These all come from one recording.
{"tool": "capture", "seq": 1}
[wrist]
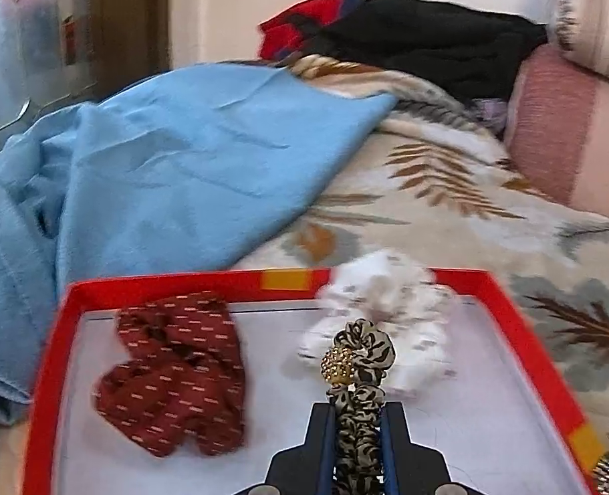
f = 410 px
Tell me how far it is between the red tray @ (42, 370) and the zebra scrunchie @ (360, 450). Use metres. 0.153 m.
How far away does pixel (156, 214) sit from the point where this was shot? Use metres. 0.300 m.
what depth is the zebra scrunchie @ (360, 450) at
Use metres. 0.102 m.
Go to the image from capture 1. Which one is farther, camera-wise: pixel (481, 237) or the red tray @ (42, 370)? Pixel (481, 237).
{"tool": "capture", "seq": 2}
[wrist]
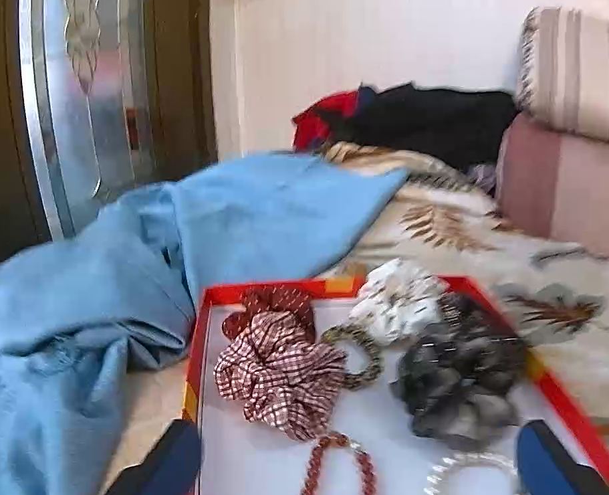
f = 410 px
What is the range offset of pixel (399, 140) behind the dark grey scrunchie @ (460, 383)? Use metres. 0.553 m.
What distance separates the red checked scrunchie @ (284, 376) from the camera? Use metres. 0.258 m.
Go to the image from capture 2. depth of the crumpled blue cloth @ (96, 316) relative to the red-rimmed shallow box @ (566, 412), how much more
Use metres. 0.073 m.
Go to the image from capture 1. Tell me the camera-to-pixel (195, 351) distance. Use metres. 0.176 m.
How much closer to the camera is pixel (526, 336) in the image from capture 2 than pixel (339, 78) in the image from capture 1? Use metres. 0.228 m.
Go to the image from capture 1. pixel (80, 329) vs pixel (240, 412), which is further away Pixel (80, 329).
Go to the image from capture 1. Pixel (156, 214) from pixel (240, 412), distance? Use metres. 0.183 m.
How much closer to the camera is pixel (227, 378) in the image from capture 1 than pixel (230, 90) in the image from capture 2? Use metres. 1.060 m.
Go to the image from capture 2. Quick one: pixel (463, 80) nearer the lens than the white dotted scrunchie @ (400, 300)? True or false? False.
